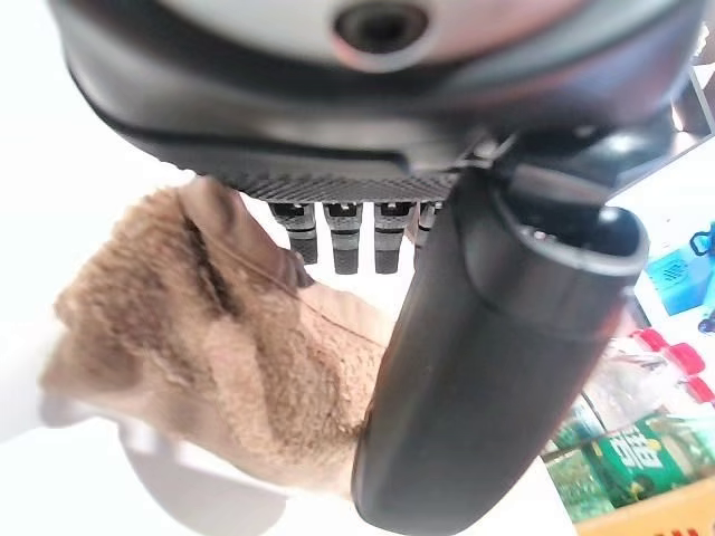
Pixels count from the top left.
Need depth of the spot at x=435, y=466 from the camera. Use cm. 8.3 centimetres or so.
distance camera the spot at x=346, y=251
Use cm. About 17.1 centimetres from the camera.
Checking: how far is the spot at x=63, y=342 from the spot at x=200, y=341 in cm? About 4.0 centimetres apart.
What's the camera's distance to the spot at x=63, y=342 in cm? Close to 10.2 centimetres.
distance from the spot at x=435, y=466 to the spot at x=151, y=86 in cm? They're about 9.2 centimetres apart.
What distance is the spot at x=78, y=506 from the camera at in cm? It's about 9.7 centimetres away.
How much farther from the camera is the spot at x=200, y=341 than the spot at x=151, y=86 in cm? Estimated 6.0 centimetres.
